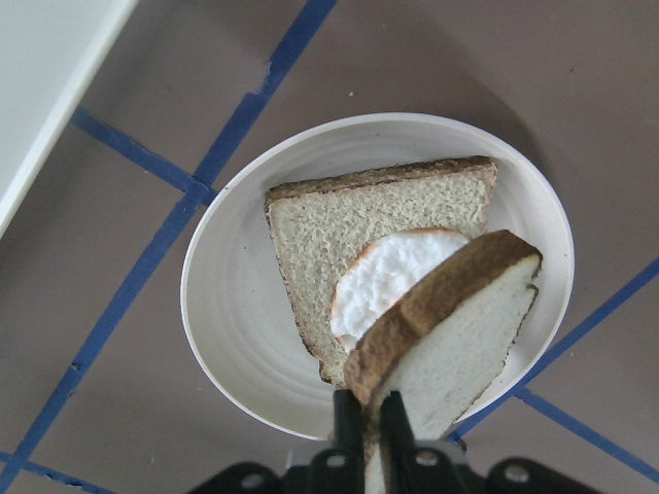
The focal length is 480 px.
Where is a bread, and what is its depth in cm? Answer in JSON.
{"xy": [438, 347], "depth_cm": 15.4}
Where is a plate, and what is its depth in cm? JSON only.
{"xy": [239, 323], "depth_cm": 26.1}
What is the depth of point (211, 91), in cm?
21.1
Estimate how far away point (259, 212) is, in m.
0.23
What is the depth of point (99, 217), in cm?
23.7
